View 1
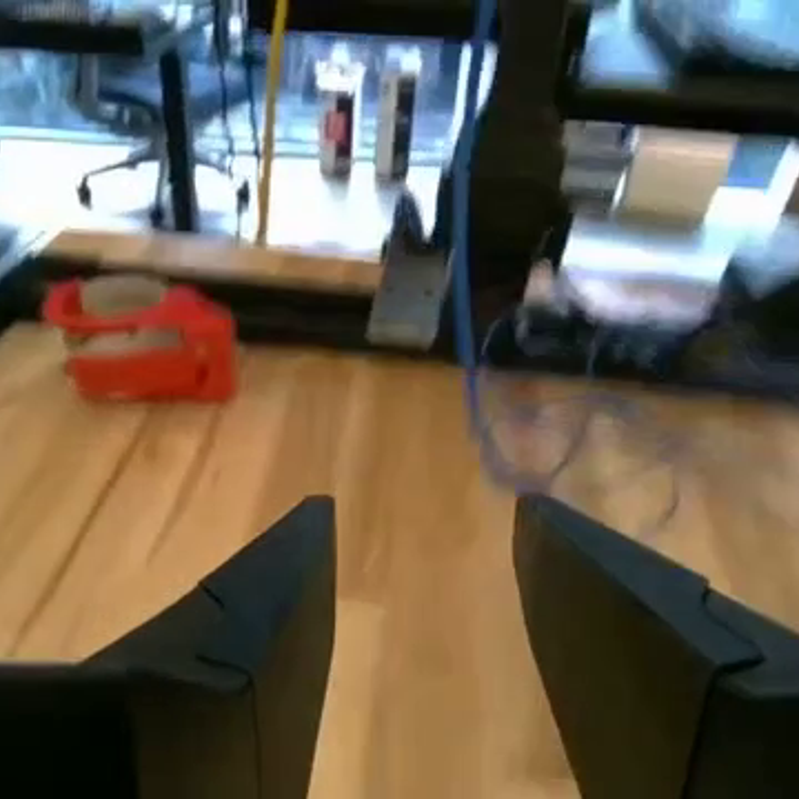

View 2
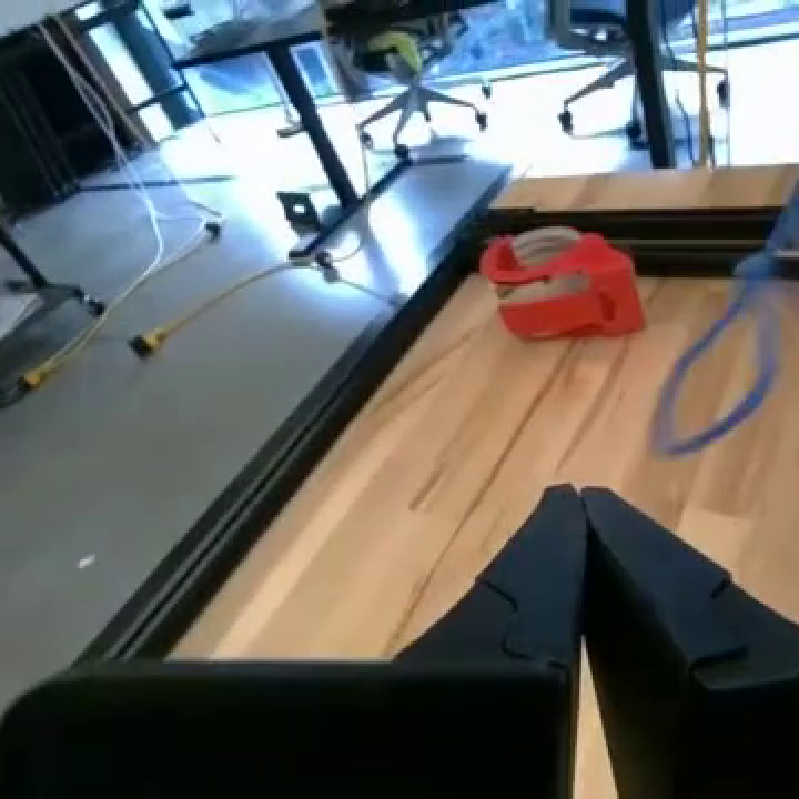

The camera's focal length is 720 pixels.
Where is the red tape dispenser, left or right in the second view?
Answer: right
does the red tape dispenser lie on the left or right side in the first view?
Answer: left
